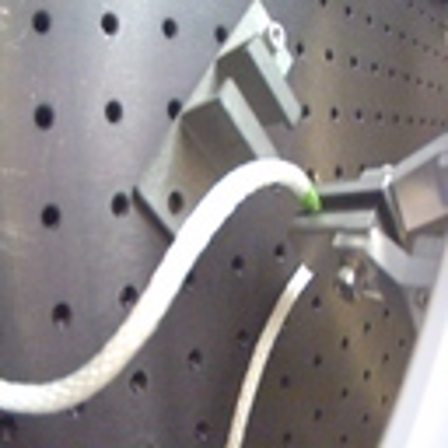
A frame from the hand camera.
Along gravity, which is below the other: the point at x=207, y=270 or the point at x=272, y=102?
The point at x=207, y=270
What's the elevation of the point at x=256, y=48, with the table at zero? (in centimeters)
2.8 cm
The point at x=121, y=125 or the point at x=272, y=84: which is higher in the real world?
The point at x=272, y=84
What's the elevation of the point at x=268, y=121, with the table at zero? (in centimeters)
1.8 cm
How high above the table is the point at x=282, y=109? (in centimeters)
2.7 cm
